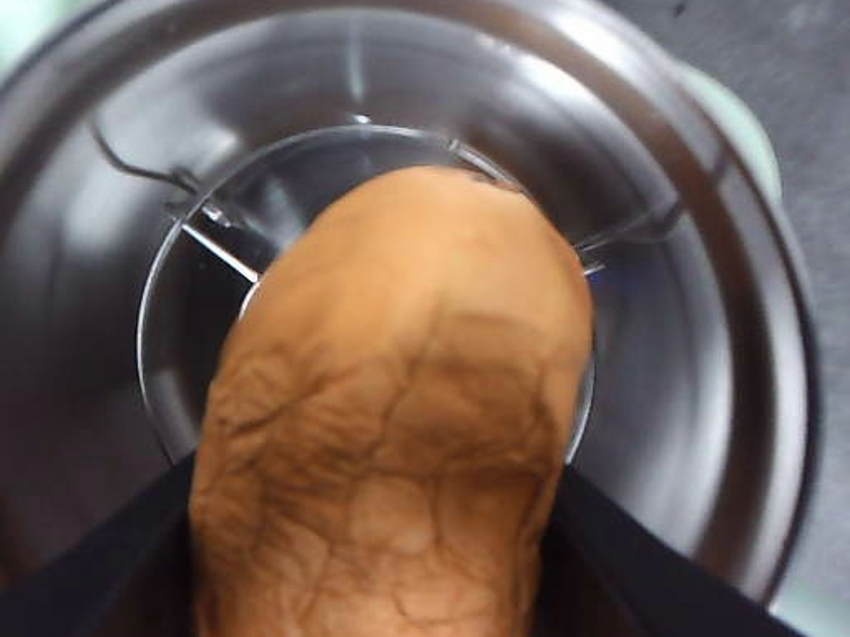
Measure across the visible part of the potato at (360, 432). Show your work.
Actual size ≈ 4.5 cm
Edge pixels: (207, 399), (560, 477)
Size in pixels = √((560 − 207)² + (477 − 399)²) = 362 px
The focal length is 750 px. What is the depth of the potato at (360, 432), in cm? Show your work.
Depth = focal length × actual size / size in pixels = 750 × 4.5 / 362 = 9.3 cm
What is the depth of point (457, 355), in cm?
8.6
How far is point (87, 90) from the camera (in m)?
0.131
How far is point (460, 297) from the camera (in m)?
0.087
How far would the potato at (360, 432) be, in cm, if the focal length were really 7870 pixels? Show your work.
Depth = focal length × actual size / size in pixels = 7870 × 4.5 / 362 = 97.8 cm
